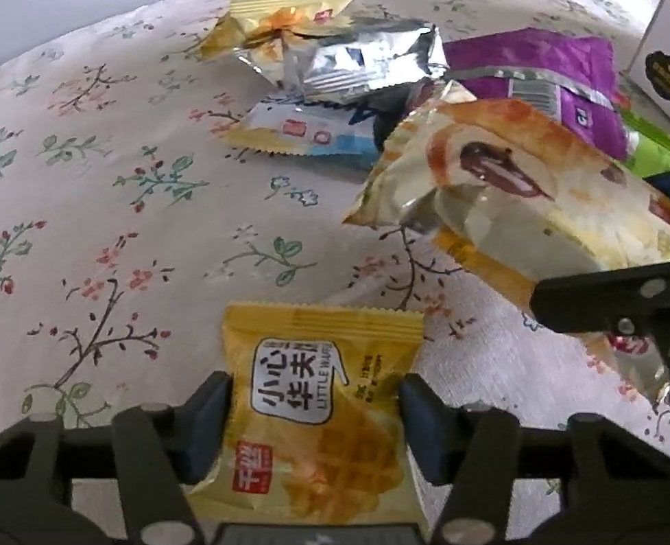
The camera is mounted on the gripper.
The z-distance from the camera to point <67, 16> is 12.5 inches.
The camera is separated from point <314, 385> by 5.7 inches.
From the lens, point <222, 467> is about 5.2 inches away.
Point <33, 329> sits 6.7 inches from the camera.
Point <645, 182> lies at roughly 5.9 inches from the camera.
